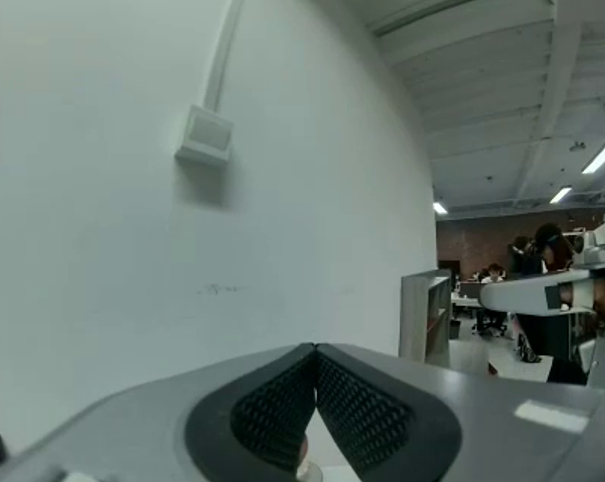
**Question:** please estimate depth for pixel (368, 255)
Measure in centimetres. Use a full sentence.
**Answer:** The range from the camera to pixel (368, 255) is 85.1 centimetres.

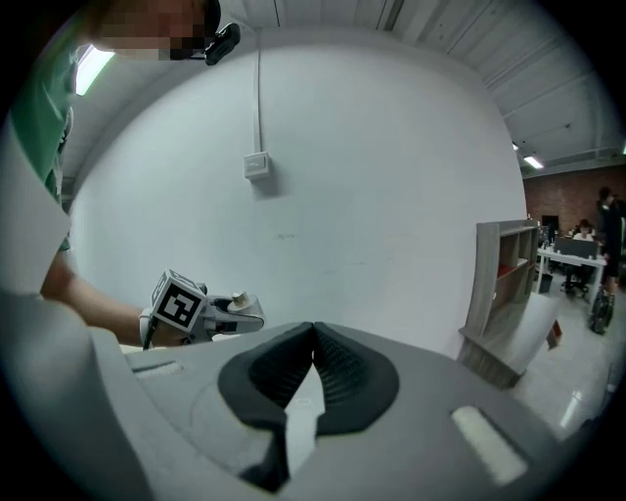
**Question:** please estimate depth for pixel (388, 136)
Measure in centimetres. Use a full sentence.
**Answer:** The range from the camera to pixel (388, 136) is 48.7 centimetres.

